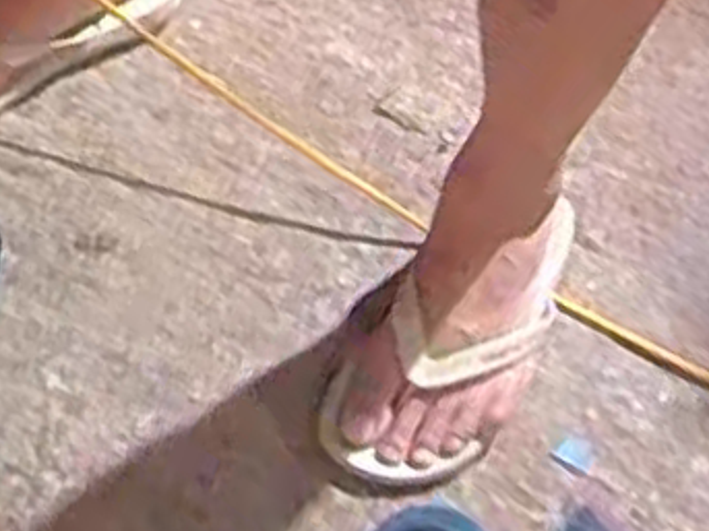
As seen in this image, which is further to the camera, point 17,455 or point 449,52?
point 449,52

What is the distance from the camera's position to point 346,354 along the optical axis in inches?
32.33

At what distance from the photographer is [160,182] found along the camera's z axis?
90.2 centimetres

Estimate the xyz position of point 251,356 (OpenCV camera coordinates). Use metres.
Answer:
(-0.068, 0.060, 0.831)

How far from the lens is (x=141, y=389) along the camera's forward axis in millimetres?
805

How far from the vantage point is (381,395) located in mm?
794

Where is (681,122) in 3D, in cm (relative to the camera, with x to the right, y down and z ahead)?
(24.8, -10.9, 98.4)

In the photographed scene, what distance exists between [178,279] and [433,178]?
20.3 centimetres

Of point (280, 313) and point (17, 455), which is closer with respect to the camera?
point (17, 455)

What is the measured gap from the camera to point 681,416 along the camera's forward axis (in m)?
0.845

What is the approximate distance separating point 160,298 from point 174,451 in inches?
4.48

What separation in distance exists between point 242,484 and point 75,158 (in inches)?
11.00

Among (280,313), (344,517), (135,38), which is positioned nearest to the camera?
(344,517)

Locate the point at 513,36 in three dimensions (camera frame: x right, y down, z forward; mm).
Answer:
(81, -117, 650)

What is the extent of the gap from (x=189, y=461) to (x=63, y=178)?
238 millimetres

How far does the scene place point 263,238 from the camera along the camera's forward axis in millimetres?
885

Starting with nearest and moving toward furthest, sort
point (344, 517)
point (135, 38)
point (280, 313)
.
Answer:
1. point (344, 517)
2. point (280, 313)
3. point (135, 38)

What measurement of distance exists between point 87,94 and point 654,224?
424mm

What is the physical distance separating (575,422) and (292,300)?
0.202m

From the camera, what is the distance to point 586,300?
0.884 meters

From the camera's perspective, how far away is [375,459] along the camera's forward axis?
784mm

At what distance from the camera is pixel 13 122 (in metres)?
0.908
